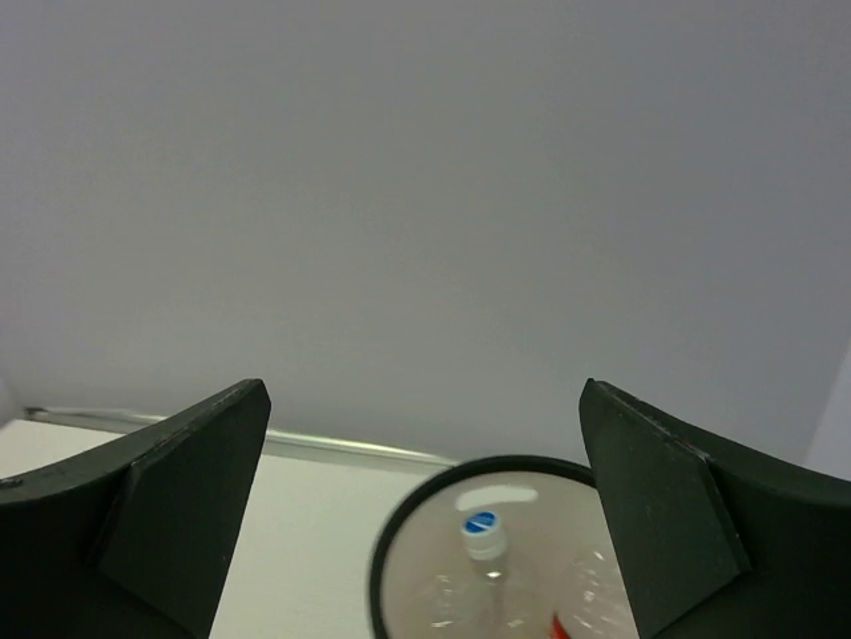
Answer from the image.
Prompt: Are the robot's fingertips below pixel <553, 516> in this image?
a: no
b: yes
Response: a: no

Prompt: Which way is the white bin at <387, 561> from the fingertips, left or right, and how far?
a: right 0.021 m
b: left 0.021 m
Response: b: left 0.021 m

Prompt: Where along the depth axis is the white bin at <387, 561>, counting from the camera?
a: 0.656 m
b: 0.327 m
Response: b: 0.327 m

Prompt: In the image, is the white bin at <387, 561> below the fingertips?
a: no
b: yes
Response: b: yes

